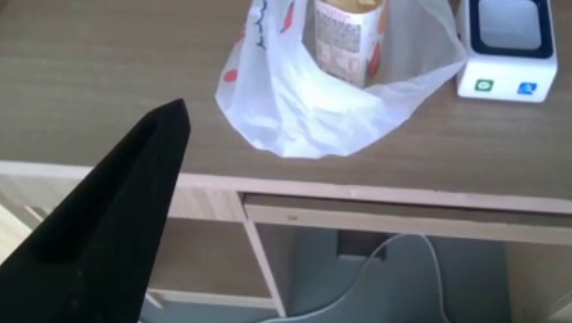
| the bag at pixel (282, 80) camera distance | 437 millimetres. |
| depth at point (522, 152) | 490 millimetres. |
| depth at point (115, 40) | 605 millimetres. |
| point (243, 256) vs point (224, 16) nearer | Point (224, 16). |
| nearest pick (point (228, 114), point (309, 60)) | Point (309, 60). |
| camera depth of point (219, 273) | 1076 millimetres. |
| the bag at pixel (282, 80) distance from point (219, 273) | 717 millimetres. |
